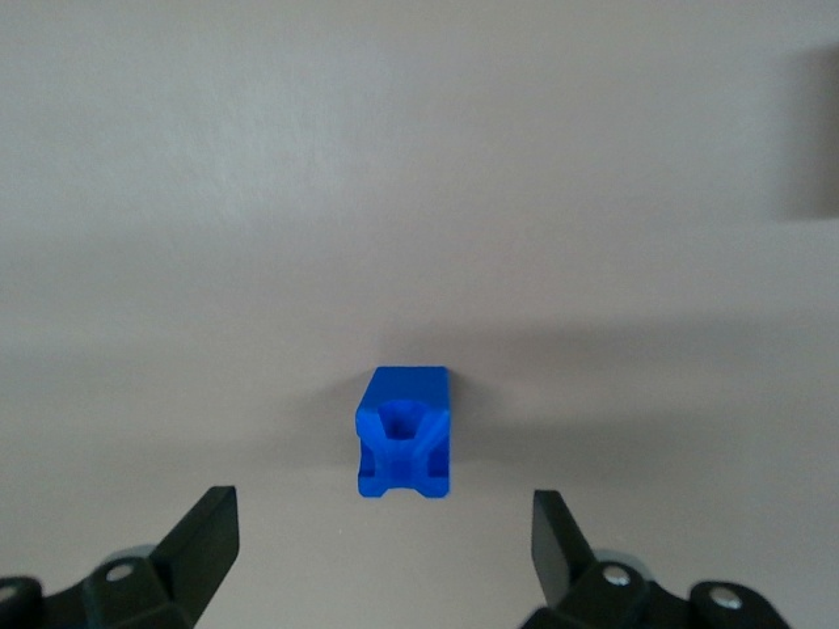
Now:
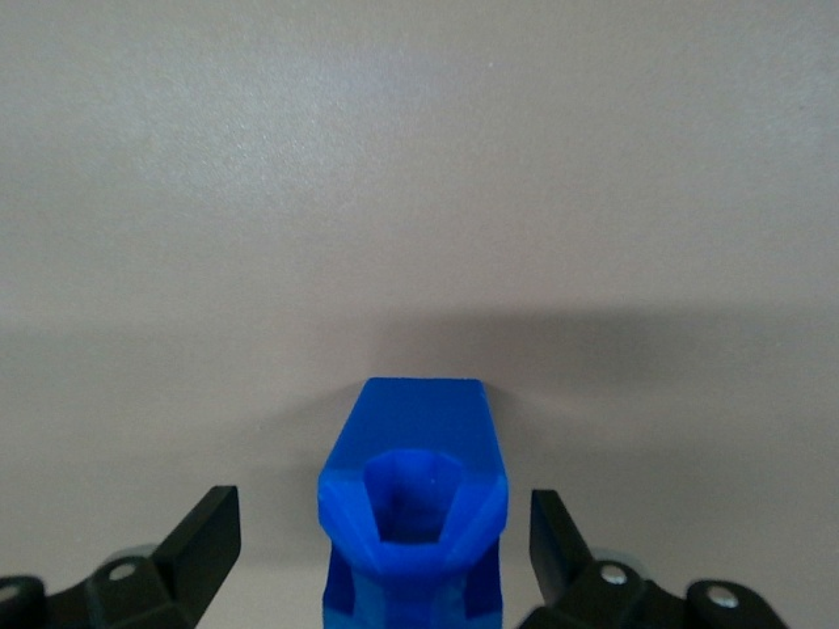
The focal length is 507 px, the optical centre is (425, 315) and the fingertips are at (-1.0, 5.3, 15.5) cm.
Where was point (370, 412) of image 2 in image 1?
[379, 388]
